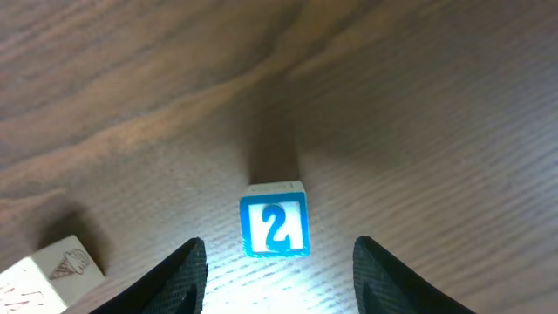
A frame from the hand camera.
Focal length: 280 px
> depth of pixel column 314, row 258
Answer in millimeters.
About 155 millimeters from the camera.
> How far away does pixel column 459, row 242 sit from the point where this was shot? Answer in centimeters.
That's 15.2 centimeters.
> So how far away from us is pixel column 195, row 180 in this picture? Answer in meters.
0.154 meters, roughly.
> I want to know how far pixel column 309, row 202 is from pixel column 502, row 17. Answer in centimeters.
13.9 centimeters
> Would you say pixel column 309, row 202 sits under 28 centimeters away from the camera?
yes
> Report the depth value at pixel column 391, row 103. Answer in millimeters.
Its depth is about 149 millimeters.
